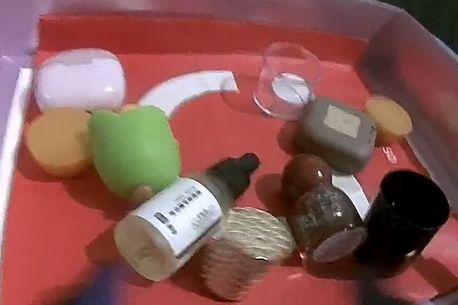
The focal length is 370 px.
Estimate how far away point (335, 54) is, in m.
0.29
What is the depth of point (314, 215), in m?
0.16
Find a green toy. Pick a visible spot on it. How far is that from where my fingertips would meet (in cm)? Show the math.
Where the fingertips would meet: pixel (232, 264), depth ≈ 13.1 cm
Green toy: pixel (134, 145), depth ≈ 14.7 cm
Forward = object depth − fingertip depth = 14.7 − 13.1 = 1.6 cm
Right of the fingertips ≈ -4.0 cm
Down from the fingertips ≈ -4.3 cm
Total distance = √(forward² + right² + down²) = √(1.6² + (-4.0)² + (-4.3)²) = 6.1 cm
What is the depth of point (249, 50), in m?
0.27
